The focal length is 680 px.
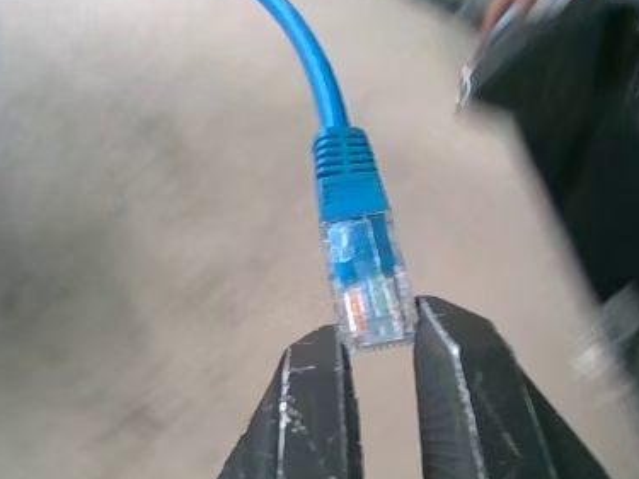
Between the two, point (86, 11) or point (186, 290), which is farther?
point (86, 11)

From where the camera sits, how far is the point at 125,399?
5.80 inches

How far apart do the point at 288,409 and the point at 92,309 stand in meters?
0.11

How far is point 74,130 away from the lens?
0.21 metres

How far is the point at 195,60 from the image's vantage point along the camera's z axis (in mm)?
273

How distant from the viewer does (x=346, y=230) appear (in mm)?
103

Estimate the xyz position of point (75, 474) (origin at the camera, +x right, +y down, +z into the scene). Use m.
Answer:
(-0.048, 0.047, 0.129)

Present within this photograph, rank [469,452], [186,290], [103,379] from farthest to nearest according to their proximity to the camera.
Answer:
[186,290] > [103,379] > [469,452]

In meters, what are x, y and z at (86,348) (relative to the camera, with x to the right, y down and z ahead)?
(-0.054, 0.025, 0.154)

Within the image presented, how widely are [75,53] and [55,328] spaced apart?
4.68 inches

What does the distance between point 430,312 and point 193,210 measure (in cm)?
13.1

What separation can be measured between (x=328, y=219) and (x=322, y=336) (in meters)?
0.02

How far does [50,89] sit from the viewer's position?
8.53 inches

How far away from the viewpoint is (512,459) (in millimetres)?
62

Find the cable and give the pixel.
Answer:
(285,14)

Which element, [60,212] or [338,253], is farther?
[60,212]

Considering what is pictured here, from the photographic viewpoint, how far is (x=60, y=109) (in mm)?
214

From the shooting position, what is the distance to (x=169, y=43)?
0.27 m
